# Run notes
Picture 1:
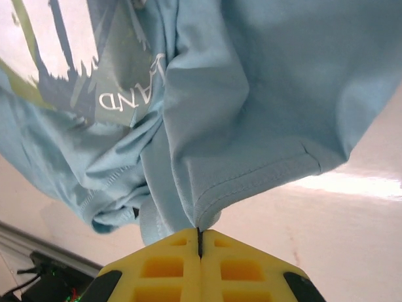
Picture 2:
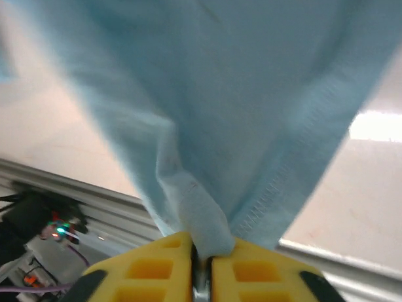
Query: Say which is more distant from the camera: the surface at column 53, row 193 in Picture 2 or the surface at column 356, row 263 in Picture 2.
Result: the surface at column 53, row 193 in Picture 2
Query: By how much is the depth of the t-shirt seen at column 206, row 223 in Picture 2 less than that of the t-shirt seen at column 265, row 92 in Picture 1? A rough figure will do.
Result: 8 centimetres
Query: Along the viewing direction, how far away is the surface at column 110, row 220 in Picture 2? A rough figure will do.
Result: 37 centimetres
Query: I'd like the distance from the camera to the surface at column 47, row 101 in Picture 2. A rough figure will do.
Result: 29 centimetres
